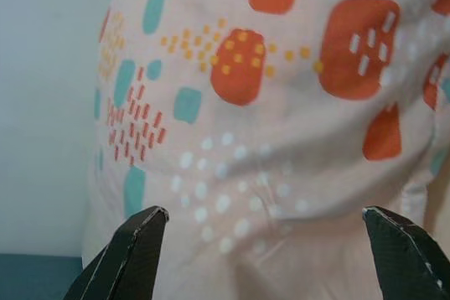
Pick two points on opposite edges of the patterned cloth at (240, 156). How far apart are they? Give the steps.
True size ≈ 21.6 cm
Endpoints: (96, 156), (444, 156)
Size in the image = 444 - 96 = 348 px
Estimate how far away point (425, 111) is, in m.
0.157
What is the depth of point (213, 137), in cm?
16.7
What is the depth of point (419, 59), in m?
0.151
